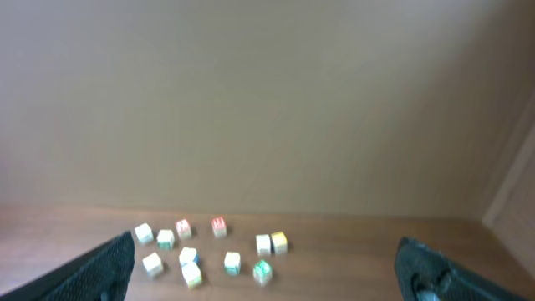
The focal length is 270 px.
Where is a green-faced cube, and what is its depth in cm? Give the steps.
Pixel: (232, 263)
Edges: (232, 252), (232, 275)
Size in the image = 275 - 252 = 23 px
Actual size ≈ 4.8 cm
Depth = focal length × actual size / size in the image = 270 × 4.8 / 23 = 56.3 cm
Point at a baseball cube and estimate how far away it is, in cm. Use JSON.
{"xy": [144, 231], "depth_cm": 66.6}
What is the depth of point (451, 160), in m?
0.639
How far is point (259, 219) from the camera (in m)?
0.730
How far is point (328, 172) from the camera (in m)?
0.683
